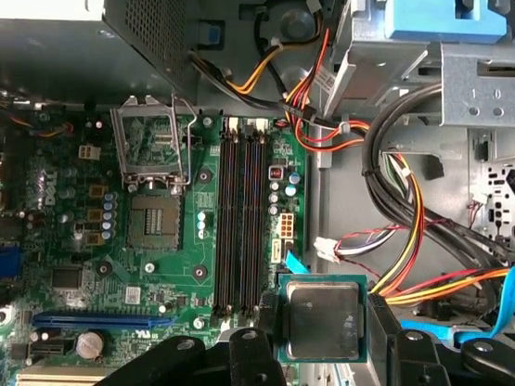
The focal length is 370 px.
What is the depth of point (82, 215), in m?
0.28
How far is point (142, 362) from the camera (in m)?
0.09
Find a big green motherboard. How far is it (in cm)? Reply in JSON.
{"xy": [118, 256], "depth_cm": 28.3}
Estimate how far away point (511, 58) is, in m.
0.15
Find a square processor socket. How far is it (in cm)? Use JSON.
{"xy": [322, 309], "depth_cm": 15.4}
